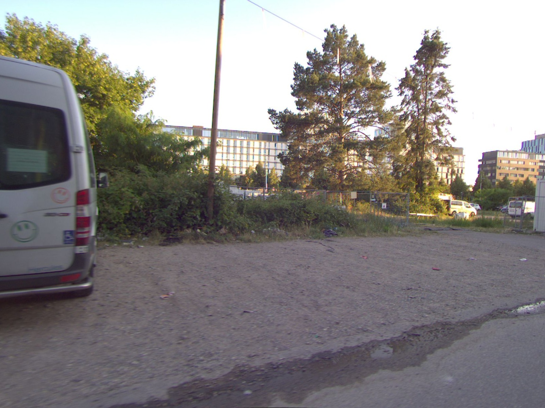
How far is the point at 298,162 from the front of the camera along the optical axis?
1219 inches

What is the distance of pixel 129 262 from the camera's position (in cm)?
628

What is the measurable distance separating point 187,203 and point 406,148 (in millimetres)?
33017

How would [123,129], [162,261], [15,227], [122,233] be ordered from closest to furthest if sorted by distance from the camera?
[15,227] → [162,261] → [122,233] → [123,129]

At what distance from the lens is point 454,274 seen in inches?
263

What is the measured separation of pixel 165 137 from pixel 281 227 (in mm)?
8513

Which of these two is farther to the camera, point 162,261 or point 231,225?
point 231,225

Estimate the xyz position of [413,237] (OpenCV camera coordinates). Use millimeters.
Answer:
(5173, 1201, 12209)

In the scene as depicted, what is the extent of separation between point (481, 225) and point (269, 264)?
1778cm

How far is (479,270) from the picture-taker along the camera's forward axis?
23.8 feet

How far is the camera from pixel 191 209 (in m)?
10.0

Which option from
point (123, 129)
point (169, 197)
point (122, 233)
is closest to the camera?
point (122, 233)

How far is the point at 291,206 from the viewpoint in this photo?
12542 mm

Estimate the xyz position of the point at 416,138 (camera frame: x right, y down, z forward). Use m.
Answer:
(15.97, -6.98, 36.92)

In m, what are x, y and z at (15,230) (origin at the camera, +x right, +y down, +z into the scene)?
(-2.43, 0.24, 3.23)

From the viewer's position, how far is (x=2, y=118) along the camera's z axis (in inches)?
128

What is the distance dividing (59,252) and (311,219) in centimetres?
1060

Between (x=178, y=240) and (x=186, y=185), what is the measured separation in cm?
201

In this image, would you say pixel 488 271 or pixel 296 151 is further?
pixel 296 151

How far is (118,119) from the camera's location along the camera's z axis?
603 inches

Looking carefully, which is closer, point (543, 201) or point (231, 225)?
point (231, 225)

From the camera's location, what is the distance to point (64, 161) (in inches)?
134

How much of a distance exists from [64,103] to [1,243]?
4.67 feet
